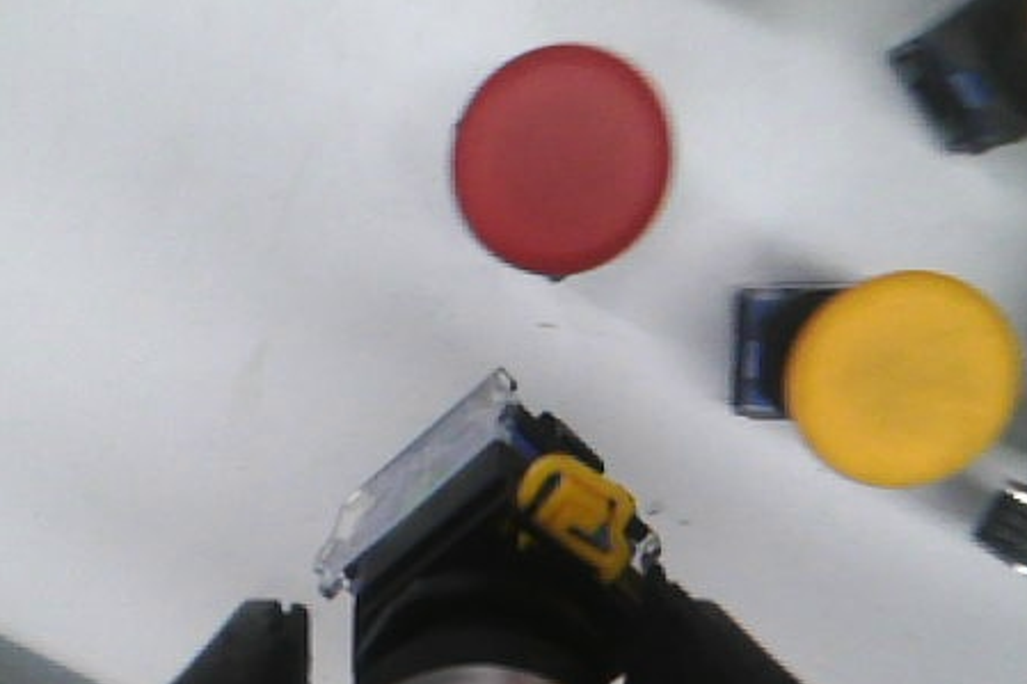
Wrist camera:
| the yellow button at <904, 374> grasp width | 38 mm. |
